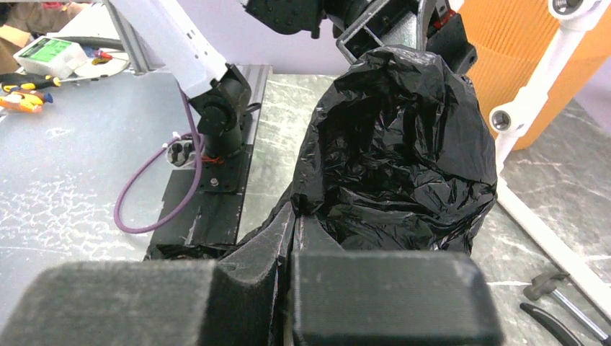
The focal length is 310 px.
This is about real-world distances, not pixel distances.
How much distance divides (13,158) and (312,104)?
55.2cm

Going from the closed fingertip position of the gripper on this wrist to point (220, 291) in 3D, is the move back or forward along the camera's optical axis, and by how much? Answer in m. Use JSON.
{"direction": "back", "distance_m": 0.112}

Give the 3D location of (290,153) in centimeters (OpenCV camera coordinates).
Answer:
(-3.7, -3.2, 56.6)

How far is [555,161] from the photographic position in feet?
1.858

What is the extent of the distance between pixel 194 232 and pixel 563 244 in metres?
0.514

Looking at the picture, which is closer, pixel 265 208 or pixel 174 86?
pixel 265 208

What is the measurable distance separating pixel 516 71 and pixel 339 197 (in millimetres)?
407

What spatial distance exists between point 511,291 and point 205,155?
0.500 meters

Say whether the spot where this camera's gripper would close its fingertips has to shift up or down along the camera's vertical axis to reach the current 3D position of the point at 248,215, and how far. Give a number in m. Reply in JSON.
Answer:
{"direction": "down", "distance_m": 0.049}

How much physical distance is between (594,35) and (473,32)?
0.734 ft

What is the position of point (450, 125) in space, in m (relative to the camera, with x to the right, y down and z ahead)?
(0.063, -0.021, 0.142)

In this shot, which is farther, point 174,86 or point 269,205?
point 174,86

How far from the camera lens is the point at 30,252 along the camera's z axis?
424mm

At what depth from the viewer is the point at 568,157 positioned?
0.575 meters

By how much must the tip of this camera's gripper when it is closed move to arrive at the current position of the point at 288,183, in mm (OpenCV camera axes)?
(-32, 1, 371)

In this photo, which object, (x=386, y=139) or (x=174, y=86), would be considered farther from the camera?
(x=174, y=86)

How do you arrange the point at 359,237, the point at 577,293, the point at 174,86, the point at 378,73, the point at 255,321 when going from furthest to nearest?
1. the point at 174,86
2. the point at 577,293
3. the point at 359,237
4. the point at 378,73
5. the point at 255,321

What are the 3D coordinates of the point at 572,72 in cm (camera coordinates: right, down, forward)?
(38.3, -14.5, 45.3)

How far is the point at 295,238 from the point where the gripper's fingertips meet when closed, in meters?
0.049

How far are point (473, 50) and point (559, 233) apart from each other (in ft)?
1.140

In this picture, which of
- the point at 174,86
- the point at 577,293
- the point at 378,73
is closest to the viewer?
the point at 378,73

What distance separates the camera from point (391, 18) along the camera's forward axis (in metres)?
0.241

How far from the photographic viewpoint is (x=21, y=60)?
26.55 inches

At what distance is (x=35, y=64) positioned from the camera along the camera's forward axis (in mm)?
668

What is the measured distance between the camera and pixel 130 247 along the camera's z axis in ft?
1.415

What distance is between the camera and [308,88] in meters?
0.708

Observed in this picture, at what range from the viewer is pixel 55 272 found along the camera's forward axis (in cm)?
3.3
